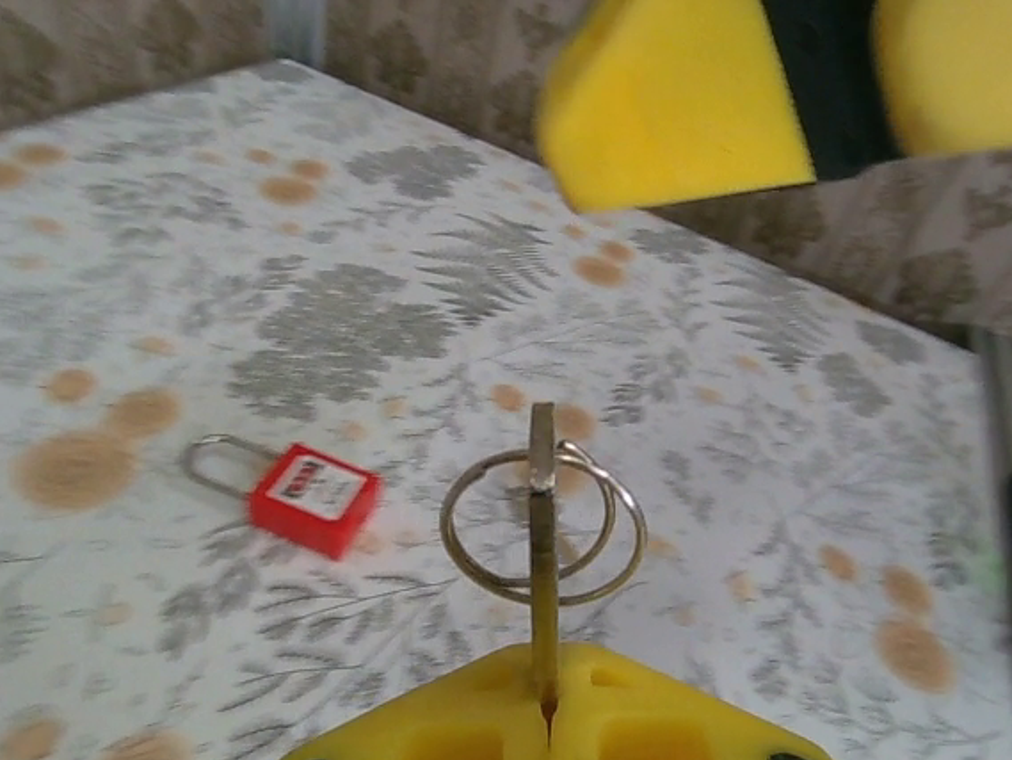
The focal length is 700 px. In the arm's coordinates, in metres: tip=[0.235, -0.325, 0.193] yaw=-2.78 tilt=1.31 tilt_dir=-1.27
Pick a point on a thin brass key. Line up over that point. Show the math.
Thin brass key: pixel (543, 534)
Where the gripper would land: below the image
Offset right in the image ≈ -0.008 m
Offset up in the image ≈ -0.004 m
Image right, in the arm's axes = (cos(yaw), sin(yaw)) = (cos(-2.78), sin(-2.78)) = (-0.935, -0.354)
Image up, in the arm's axes = (-sin(yaw), cos(yaw)) = (0.354, -0.935)
Move = offset right × image right + offset up × image up = -0.008 × (-0.935, -0.354) + (-0.004) × (0.354, -0.935) = (0.006, 0.007) m
Target = tip + move = (0.235, -0.325) + (0.006, 0.007) = (0.241, -0.318) m
Length of the move = √(0.006² + 0.007²) = 0.009 m
Lined up already (within 0.02 m)? 0.009 < 0.02, so yes
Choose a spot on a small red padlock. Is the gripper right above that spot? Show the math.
Small red padlock: pixel (313, 501)
Where the gripper would land: below the image
Offset right in the image ≈ -0.069 m
Offset up in the image ≈ 0.154 m
Image right, in the arm's axes = (cos(yaw), sin(yaw)) = (cos(-2.78), sin(-2.78)) = (-0.935, -0.354)
Image up, in the arm's axes = (-sin(yaw), cos(yaw)) = (0.354, -0.935)
Move = offset right × image right + offset up × image up = -0.069 × (-0.935, -0.354) + 0.154 × (0.354, -0.935) = (0.119, -0.120) m
Target = tip + move = (0.235, -0.325) + (0.119, -0.120) = (0.354, -0.445) m
Length of the move = √(0.119² + (-0.120)²) = 0.169 m
Lined up (within 0.02 m)? 0.169 ≥ 0.02, so no
